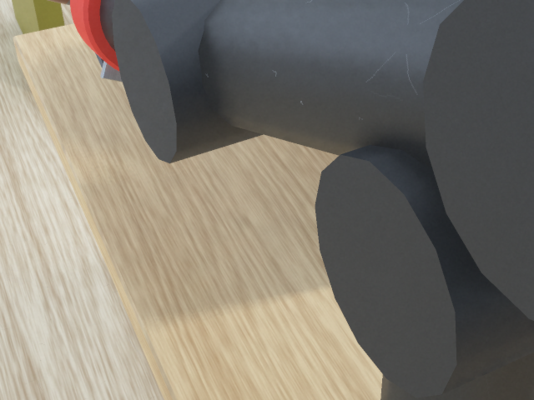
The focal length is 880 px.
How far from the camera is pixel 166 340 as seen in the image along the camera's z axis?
1.721 feet

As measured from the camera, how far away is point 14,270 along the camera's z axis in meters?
1.767

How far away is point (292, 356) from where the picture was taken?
0.512m

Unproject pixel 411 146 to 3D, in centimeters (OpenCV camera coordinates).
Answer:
(4.2, -1.6, 25.5)

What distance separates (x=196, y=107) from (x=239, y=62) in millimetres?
46

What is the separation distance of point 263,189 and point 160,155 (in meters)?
0.225

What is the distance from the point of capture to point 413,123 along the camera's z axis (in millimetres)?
246

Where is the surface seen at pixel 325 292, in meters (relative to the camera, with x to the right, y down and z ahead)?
(0.037, 0.058, 0.553)

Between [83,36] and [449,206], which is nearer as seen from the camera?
[449,206]

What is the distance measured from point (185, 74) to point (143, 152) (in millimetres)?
313

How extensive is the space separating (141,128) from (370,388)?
0.636 feet

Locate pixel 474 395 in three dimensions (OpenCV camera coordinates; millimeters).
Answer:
(70, 66, 295)

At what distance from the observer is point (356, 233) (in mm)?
280

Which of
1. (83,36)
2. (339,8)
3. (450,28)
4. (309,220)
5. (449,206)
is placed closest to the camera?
(450,28)

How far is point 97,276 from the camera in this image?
1747mm

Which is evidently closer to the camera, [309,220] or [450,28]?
[450,28]

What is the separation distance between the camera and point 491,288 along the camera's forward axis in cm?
24.3

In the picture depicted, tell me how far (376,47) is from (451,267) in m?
0.071

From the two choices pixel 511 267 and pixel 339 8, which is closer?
pixel 511 267

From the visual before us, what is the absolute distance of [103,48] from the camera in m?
0.525

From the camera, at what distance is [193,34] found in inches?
14.79

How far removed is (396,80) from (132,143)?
462 mm

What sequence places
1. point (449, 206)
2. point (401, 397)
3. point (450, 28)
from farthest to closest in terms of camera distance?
point (401, 397) → point (449, 206) → point (450, 28)
